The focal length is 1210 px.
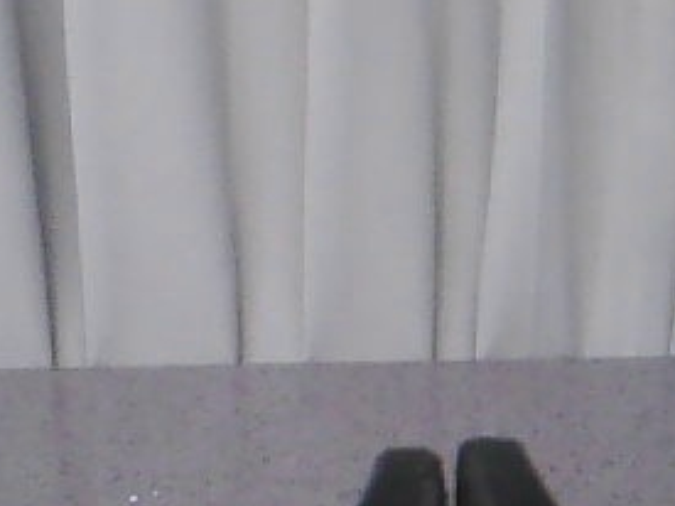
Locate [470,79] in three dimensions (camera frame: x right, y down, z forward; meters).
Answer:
(0.083, -0.109, 0.765)

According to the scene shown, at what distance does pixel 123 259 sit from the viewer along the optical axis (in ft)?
2.593

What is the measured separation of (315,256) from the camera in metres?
0.789

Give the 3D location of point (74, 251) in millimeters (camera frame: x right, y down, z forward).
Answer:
(-167, -1, 803)

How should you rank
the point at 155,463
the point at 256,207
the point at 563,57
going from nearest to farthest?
the point at 155,463 < the point at 563,57 < the point at 256,207

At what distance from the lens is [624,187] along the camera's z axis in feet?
2.565

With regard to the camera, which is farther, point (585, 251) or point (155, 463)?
point (585, 251)

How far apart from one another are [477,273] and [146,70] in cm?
24.6

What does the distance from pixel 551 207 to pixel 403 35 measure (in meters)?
0.144

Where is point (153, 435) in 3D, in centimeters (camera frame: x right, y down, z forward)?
(-10.3, 10.4, 71.0)

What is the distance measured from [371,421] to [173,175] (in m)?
0.199

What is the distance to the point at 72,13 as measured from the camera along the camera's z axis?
2.423 ft

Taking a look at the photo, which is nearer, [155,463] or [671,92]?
[155,463]

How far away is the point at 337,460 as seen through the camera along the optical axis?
67.0 centimetres

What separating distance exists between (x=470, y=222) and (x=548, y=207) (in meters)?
0.053

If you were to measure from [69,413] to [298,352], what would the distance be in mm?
151

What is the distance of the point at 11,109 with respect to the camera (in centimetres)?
76.5

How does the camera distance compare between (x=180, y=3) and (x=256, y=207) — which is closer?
(x=180, y=3)

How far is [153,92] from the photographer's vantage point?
2.478 ft

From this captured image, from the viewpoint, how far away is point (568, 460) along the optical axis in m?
0.659

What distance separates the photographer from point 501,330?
2.624ft

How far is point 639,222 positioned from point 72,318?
0.374 m

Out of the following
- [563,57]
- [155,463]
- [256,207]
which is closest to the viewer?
[155,463]
